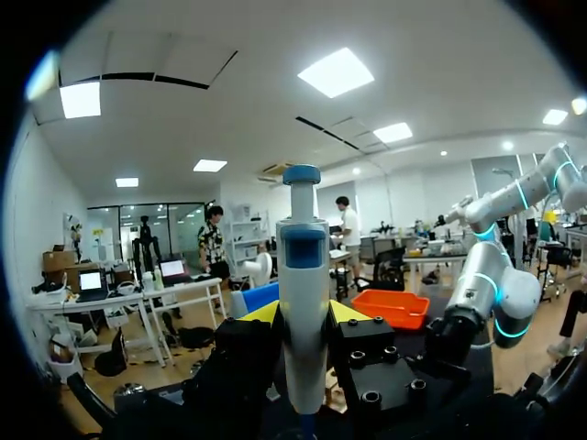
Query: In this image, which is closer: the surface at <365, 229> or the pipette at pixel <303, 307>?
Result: The pipette at pixel <303, 307>.
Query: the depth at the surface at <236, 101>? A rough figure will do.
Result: 179 centimetres.
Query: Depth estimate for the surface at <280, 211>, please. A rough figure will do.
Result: 597 centimetres.
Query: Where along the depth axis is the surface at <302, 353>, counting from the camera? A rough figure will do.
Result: 8 centimetres.
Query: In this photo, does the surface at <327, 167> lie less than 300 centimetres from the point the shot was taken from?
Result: No.
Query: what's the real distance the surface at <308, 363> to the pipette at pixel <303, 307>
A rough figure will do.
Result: 3 centimetres.
